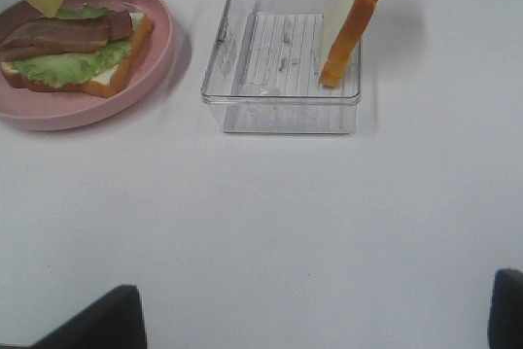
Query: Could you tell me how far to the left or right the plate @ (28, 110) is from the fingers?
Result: 0.252 metres left
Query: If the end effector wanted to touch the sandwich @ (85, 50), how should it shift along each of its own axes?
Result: 0.199 metres left, then 0.027 metres up, then 0.373 metres forward
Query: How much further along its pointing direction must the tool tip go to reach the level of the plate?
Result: 0.354 metres
